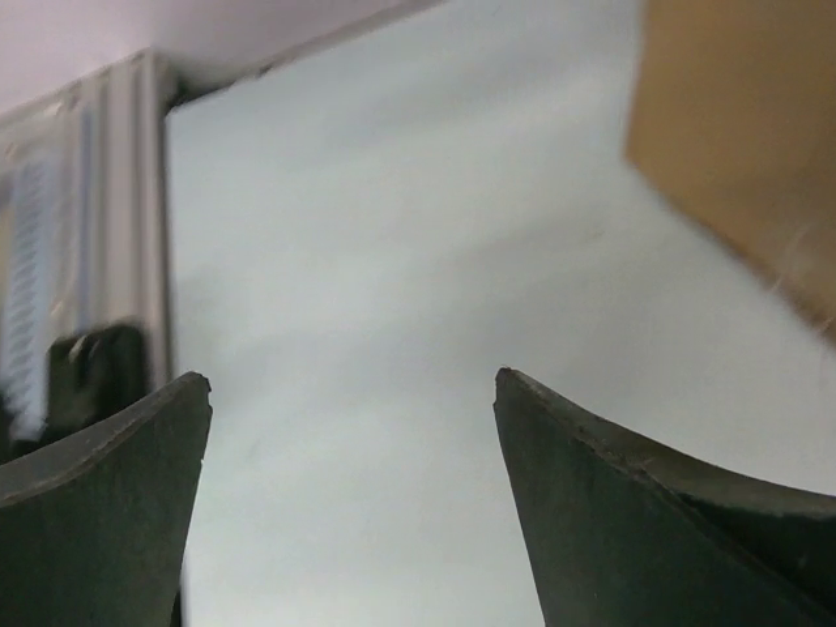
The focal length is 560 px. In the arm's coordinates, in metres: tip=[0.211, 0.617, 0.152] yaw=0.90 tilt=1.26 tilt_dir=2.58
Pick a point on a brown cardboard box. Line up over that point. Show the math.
Brown cardboard box: pixel (766, 124)
Going straight down, the gripper lands at: (444, 443)
Gap right in the picture ≈ 0.154 m
Gap up in the picture ≈ 0.128 m
Picture right, in the arm's axes = (cos(yaw), sin(yaw)) = (cos(0.90), sin(0.90)) = (0.622, 0.783)
Picture up, in the arm's axes = (-sin(yaw), cos(yaw)) = (-0.783, 0.622)
Move = gap right × picture right + gap up × picture up = 0.154 × (0.622, 0.783) + 0.128 × (-0.783, 0.622) = (-0.004, 0.200) m
Goal = tip + move = (0.211, 0.617) + (-0.004, 0.200) = (0.207, 0.817) m
Length of the move = √((-0.004)² + 0.200²) = 0.200 m
Already lined up (within 0.02 m)? 0.200 ≥ 0.02, so no
